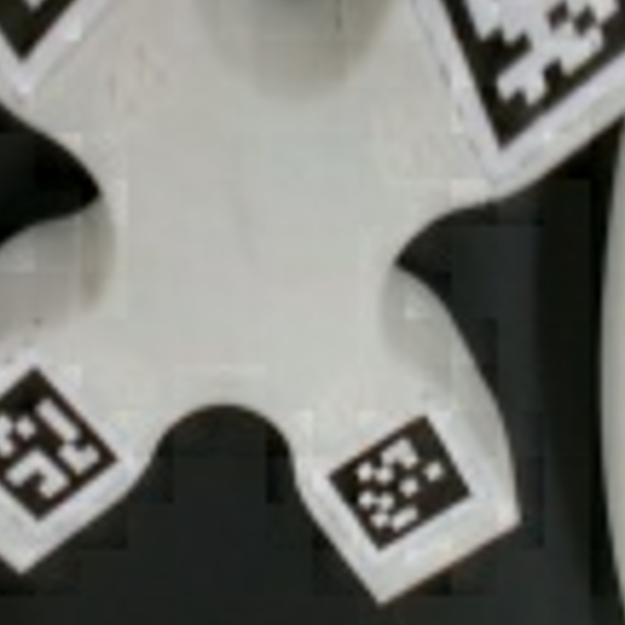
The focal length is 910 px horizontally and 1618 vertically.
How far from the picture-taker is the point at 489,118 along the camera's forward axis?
0.127 m

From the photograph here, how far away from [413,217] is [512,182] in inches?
0.55

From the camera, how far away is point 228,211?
0.430 ft

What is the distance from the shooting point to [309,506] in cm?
16.9

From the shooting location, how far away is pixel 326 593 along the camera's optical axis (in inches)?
7.55

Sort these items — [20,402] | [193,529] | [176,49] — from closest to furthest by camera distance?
[176,49] < [20,402] < [193,529]

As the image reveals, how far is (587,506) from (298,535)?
6.3 cm

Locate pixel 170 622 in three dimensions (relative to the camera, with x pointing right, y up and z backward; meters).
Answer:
(-0.029, -0.036, -0.187)

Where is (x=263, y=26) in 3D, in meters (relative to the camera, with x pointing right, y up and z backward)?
(-0.007, 0.022, -0.124)

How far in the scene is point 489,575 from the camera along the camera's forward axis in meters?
0.198

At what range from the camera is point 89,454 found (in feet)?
0.516

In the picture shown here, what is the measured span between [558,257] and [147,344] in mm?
87

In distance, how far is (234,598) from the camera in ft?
0.618

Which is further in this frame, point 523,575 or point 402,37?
point 523,575

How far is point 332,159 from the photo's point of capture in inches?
5.02

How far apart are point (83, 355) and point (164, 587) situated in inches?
1.96

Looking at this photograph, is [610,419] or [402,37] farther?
[610,419]

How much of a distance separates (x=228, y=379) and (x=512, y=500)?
2.32 inches

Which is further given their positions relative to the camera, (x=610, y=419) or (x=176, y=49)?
(x=610, y=419)

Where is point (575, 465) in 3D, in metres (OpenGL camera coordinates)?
(0.056, -0.018, -0.196)

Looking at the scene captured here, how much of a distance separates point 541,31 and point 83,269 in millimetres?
71

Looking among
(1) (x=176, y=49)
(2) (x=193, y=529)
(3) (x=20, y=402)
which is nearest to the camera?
(1) (x=176, y=49)

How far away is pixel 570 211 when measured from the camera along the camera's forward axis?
184 mm
